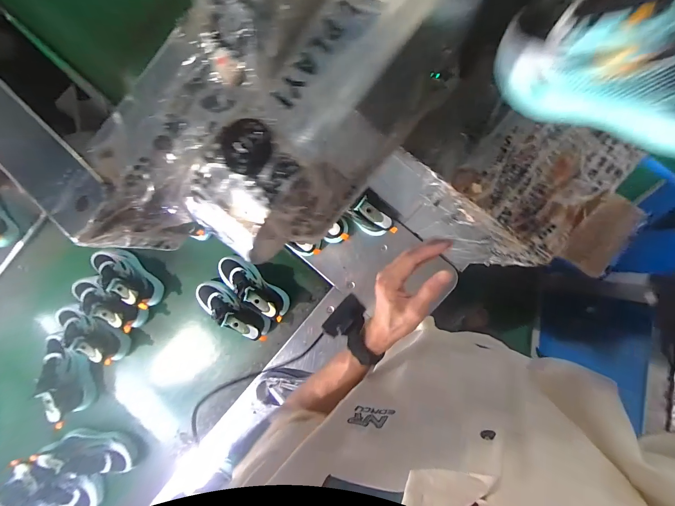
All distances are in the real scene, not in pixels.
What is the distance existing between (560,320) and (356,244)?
35.54 inches

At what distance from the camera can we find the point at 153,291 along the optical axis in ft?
2.839

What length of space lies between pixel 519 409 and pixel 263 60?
1.095 feet

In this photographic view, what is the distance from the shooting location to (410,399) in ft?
1.038

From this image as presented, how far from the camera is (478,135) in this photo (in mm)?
393

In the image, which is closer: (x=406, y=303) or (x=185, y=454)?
(x=406, y=303)

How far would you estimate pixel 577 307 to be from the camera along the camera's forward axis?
107.2 cm

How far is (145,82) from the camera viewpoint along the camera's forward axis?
0.189 metres

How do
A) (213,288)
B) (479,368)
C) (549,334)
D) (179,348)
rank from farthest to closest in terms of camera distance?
(549,334) → (179,348) → (213,288) → (479,368)

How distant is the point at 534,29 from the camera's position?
0.936 ft

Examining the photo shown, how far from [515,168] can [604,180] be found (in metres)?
0.106

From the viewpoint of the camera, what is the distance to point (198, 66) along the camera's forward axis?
0.183 meters

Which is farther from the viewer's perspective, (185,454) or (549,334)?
(549,334)

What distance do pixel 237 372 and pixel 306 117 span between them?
85.9cm

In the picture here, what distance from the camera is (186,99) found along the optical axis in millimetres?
186

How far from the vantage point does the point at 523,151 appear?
383 millimetres

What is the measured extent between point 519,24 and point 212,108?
0.306 metres

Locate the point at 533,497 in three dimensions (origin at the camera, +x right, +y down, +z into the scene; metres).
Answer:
(0.124, 0.155, 0.193)

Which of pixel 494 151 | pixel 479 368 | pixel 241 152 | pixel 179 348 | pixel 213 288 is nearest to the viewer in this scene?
pixel 241 152

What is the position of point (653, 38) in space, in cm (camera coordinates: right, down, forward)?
(22.0, -14.9, 21.1)

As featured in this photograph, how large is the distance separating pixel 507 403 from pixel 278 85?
32.0 cm

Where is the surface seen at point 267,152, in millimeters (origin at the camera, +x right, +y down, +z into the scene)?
(-42, -61, 183)

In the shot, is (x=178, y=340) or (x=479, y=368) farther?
(x=178, y=340)
